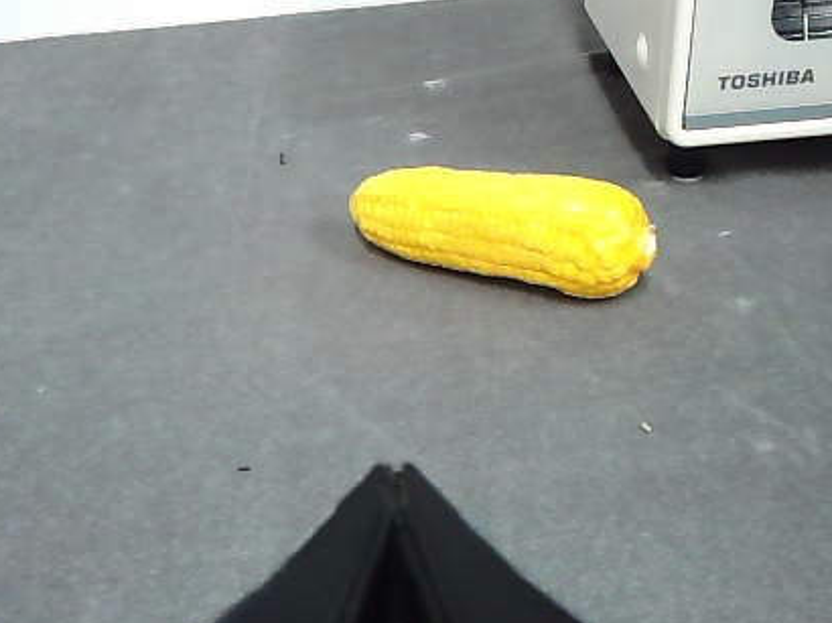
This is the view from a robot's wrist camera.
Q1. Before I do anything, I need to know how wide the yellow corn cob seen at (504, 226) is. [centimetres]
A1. 4.3

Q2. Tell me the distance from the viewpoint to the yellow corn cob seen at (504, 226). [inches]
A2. 14.0

